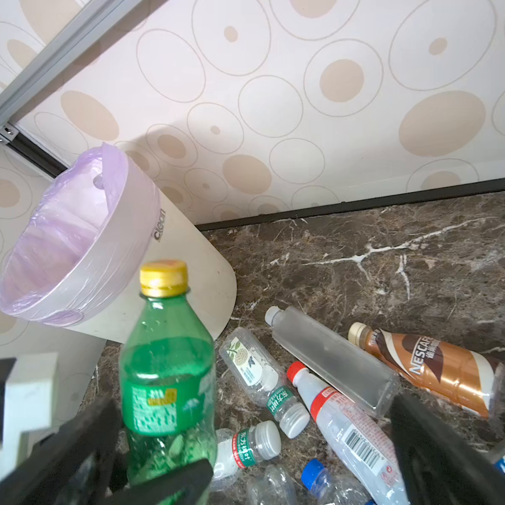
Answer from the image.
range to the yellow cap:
174 millimeters.
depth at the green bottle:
168 millimeters.
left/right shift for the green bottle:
51 millimeters to the left.
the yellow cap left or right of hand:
Left.
